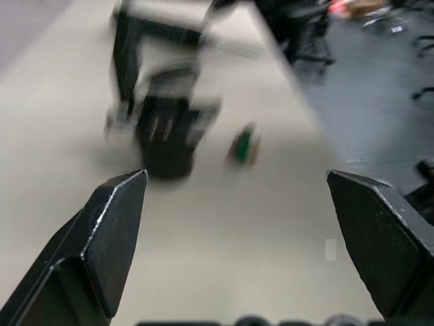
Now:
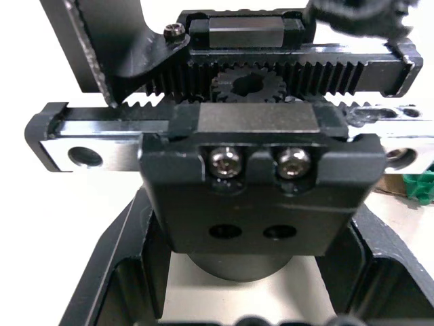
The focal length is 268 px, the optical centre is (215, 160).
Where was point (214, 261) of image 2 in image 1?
[154, 166]
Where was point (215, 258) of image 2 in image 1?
[154, 164]
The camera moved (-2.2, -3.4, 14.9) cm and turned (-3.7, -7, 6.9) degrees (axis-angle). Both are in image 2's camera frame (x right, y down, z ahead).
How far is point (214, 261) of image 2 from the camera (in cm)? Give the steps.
Match in image 1: (154, 166)
Lens distortion: small
With the camera's turn undone = (154, 166) rotated by (3.7, 7, -6.9) degrees = (188, 154)
Disparity in y = 154 - 261 = -107 px
Pixels from centre = 154 - 160 = -6 px
Depth = (focal length * move down - pixels from centre * move ahead) / disparity = (268 * (-3.4) - (-6) * 14.9) / (-107) = (-911.2 - (-89.4)) / (-107) = -821.8 / (-107) = 7.7 cm
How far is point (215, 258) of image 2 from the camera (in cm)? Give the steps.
Match in image 1: (154, 164)
Lens distortion: small
With the camera's turn undone = (154, 164) rotated by (3.7, 7, -6.9) degrees = (187, 152)
Disparity in y = 152 - 258 = -106 px
Pixels from centre = 152 - 160 = -8 px
Depth = (focal length * move down - pixels from centre * move ahead) / disparity = (268 * (-3.4) - (-8) * 14.9) / (-106) = (-911.2 - (-119.2)) / (-106) = -792 / (-106) = 7.5 cm
